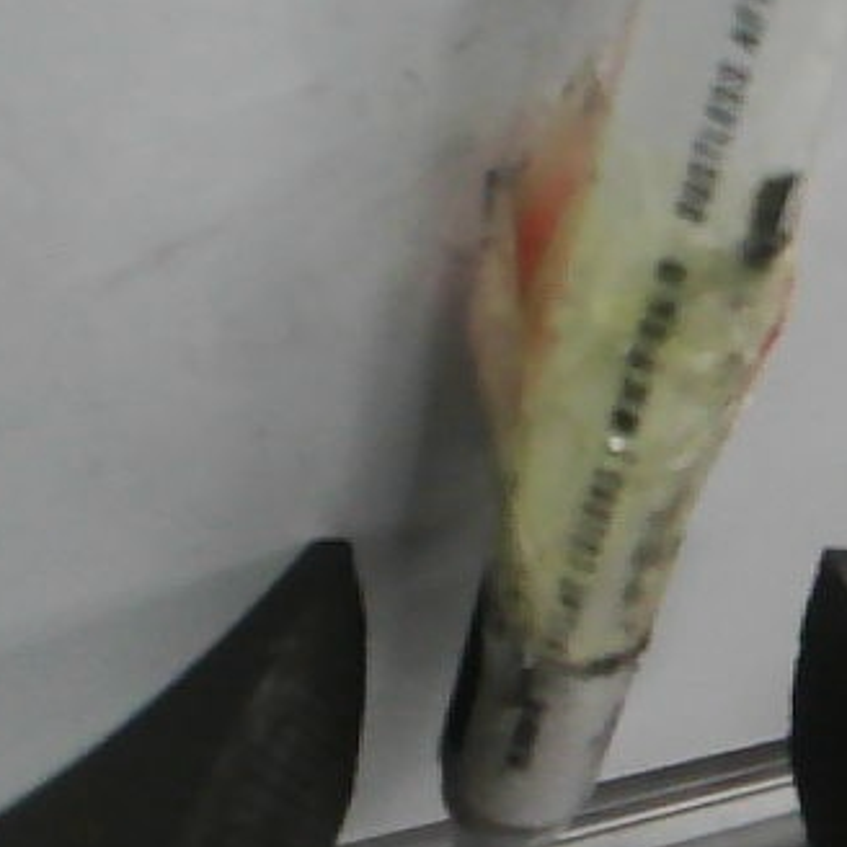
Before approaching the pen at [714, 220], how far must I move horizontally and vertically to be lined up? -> right: 8 mm, then up: 46 mm
